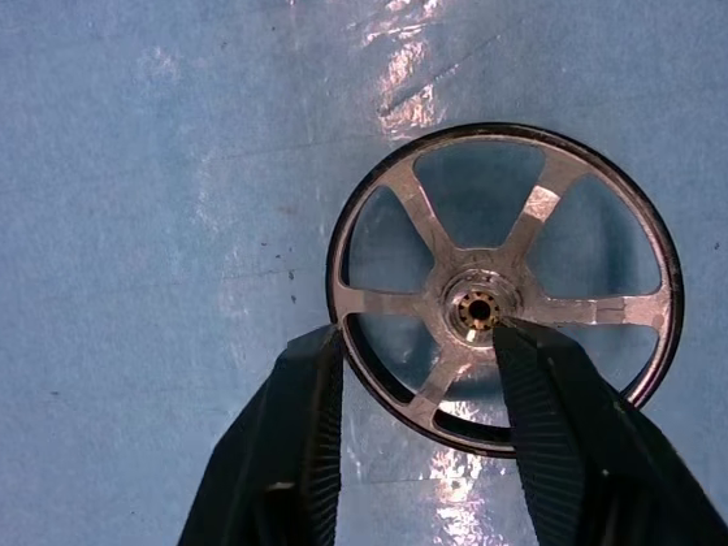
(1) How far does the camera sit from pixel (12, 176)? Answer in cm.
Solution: 15.0 cm
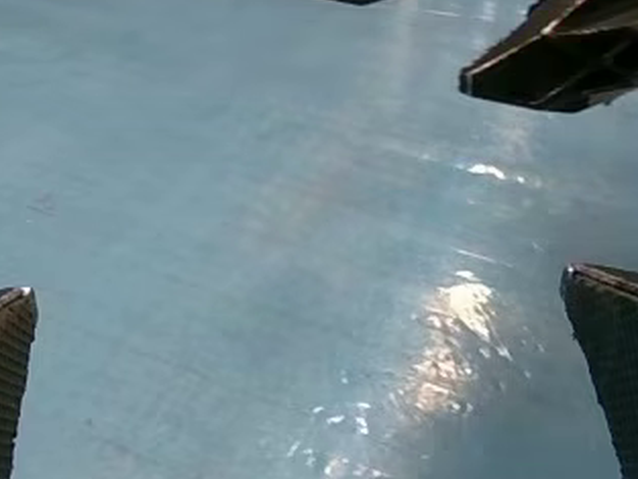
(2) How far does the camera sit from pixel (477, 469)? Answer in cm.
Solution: 21.5 cm
